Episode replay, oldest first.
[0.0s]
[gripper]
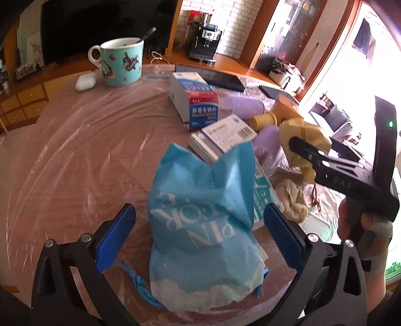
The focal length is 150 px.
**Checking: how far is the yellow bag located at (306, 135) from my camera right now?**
150mm

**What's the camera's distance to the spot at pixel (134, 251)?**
111mm

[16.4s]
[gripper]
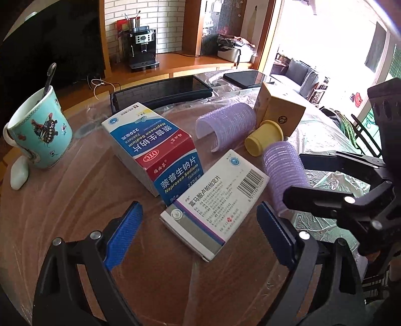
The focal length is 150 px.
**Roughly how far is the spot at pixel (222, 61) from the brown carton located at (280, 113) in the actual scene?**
1409mm

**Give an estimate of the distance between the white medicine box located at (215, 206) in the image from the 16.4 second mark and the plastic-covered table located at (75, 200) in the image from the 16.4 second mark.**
135mm

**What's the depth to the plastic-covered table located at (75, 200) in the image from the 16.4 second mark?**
113mm

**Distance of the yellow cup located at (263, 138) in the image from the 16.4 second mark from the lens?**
154mm

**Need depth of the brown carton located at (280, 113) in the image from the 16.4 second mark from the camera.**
170mm

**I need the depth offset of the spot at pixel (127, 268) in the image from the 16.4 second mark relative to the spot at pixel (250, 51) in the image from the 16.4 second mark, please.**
-1097mm

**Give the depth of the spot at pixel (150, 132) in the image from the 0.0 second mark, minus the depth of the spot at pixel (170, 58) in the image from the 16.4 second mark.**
-981mm

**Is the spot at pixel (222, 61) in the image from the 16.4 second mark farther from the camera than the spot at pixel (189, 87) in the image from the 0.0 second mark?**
Yes

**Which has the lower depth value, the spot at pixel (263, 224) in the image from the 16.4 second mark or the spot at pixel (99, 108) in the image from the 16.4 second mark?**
The spot at pixel (263, 224) in the image from the 16.4 second mark

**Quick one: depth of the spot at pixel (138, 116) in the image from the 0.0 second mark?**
200mm

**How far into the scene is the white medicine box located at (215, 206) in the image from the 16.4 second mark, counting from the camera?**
114mm

